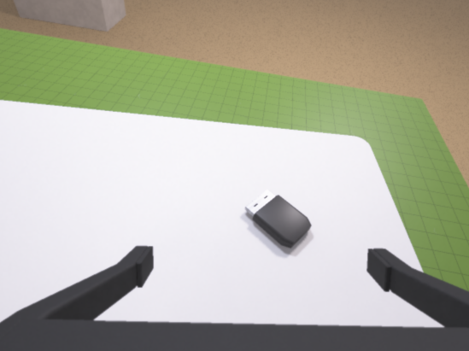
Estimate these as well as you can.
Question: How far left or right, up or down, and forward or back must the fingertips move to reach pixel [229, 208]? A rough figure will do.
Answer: 0.02 m left / 0.00 m up / 0.08 m forward.

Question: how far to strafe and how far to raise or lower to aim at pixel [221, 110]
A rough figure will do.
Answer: 0.03 m left / 0.08 m up.

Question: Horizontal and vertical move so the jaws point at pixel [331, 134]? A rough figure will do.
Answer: 0.08 m right / 0.06 m up.

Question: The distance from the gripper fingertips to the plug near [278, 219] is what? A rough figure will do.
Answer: Around 0.07 m.

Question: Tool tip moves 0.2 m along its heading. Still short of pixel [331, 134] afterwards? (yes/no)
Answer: No.

